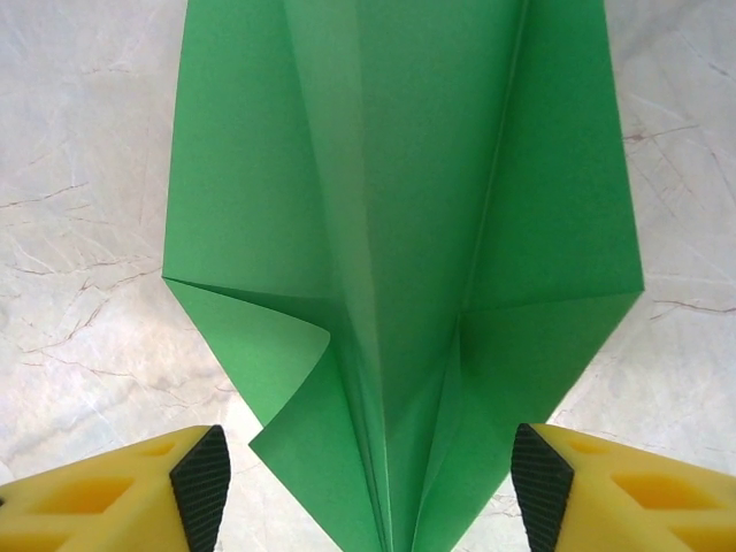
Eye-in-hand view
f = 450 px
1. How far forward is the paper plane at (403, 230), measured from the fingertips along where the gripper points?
~4.6 cm.
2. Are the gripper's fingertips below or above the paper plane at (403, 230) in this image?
Below.
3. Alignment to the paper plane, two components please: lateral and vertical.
Right 0.9 cm and up 3.0 cm.
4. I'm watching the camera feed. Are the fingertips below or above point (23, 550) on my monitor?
Above.
